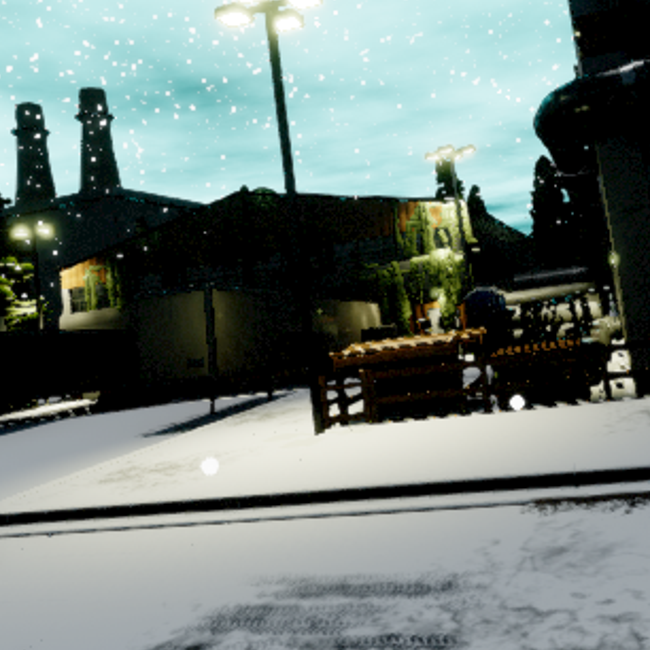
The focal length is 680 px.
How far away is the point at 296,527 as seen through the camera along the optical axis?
9.71 metres

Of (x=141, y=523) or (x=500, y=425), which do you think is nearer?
(x=141, y=523)

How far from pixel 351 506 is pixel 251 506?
5.63 feet

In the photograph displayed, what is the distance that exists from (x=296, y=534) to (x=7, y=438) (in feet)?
70.2

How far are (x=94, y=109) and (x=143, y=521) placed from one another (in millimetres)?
65257

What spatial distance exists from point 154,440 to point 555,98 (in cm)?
1432

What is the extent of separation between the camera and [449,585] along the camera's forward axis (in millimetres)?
6855

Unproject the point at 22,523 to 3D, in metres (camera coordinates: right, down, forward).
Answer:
(-4.78, 3.12, 12.58)

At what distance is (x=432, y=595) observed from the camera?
21.9 feet

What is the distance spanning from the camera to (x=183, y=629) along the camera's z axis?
280 inches

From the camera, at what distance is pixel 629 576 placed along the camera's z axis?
6186mm

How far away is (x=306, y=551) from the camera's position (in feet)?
28.5

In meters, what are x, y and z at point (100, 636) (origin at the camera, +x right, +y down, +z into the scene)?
(-2.05, 2.91, 7.39)

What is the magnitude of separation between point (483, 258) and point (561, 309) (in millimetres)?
8581

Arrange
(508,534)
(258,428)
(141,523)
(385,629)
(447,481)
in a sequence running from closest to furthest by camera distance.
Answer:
(385,629) → (508,534) → (447,481) → (141,523) → (258,428)

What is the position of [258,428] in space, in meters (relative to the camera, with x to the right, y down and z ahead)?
(-1.50, 2.44, 17.88)

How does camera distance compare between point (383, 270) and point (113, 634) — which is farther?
point (383, 270)

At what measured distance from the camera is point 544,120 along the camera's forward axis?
14.5 meters

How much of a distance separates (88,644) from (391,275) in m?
28.2

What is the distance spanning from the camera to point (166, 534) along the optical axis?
1062 centimetres

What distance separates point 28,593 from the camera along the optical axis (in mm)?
9132

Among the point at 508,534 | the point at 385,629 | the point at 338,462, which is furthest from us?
the point at 338,462

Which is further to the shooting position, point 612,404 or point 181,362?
point 181,362
